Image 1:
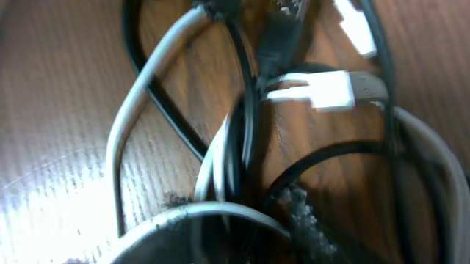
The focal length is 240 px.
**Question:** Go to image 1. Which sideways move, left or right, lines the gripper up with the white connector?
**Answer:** Right

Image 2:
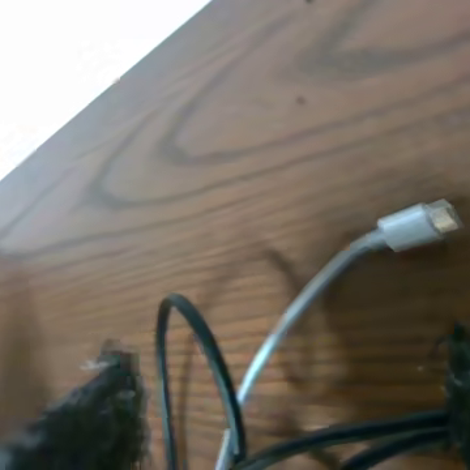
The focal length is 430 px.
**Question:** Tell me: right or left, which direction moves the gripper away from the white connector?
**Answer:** Left

